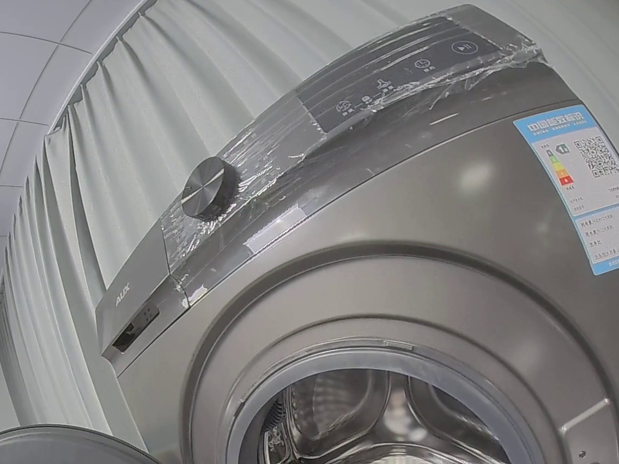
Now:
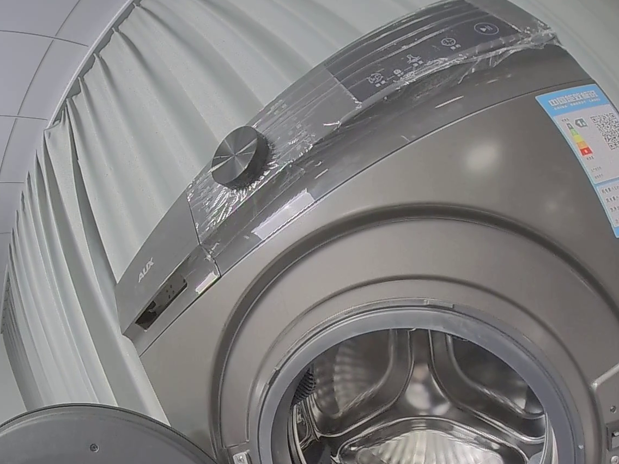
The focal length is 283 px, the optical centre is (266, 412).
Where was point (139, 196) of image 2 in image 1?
[132, 208]
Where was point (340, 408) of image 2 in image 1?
[319, 430]
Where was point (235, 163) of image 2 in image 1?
[204, 194]
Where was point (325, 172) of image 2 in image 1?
[289, 207]
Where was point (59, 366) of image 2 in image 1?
[48, 374]
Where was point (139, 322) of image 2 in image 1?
[116, 345]
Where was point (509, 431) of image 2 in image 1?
[487, 458]
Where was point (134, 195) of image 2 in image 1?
[128, 207]
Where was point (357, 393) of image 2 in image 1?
[337, 416]
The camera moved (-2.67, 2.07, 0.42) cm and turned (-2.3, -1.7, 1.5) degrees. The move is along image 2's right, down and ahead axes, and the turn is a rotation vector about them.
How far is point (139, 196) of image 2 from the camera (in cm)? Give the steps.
Match in image 1: (132, 208)
Lens distortion: too large to triangulate
Depth ≈ 93.3 cm
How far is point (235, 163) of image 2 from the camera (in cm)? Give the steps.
Match in image 1: (204, 194)
Lens distortion: too large to triangulate
Depth ≈ 19.5 cm
